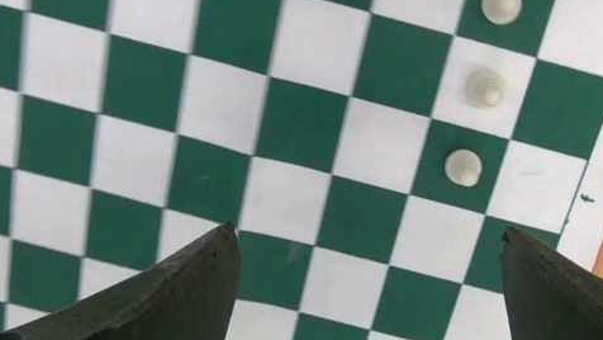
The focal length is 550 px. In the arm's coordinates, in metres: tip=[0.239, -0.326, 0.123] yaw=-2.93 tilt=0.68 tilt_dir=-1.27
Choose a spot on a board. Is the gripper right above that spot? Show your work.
Board: at (198, 41)
Spot straight below the gripper: (386, 163)
Error right in the image ≈ -0.084 m
Error up in the image ≈ 0.053 m
Image right, in the arm's axes = (cos(yaw), sin(yaw)) = (cos(-2.93), sin(-2.93)) = (-0.978, -0.210)
Image up, in the arm's axes = (-sin(yaw), cos(yaw)) = (0.210, -0.978)
Move = error right · image right + error up · image up = -0.084 · (-0.978, -0.210) + 0.053 · (0.210, -0.978) = (0.093, -0.034) m
Target = tip + move = (0.239, -0.326) + (0.093, -0.034) = (0.332, -0.360) m
Distance to move = √(0.093² + (-0.034)²) = 0.099 m
Lined up (within 0.02 m)? 0.099 ≥ 0.02, so no
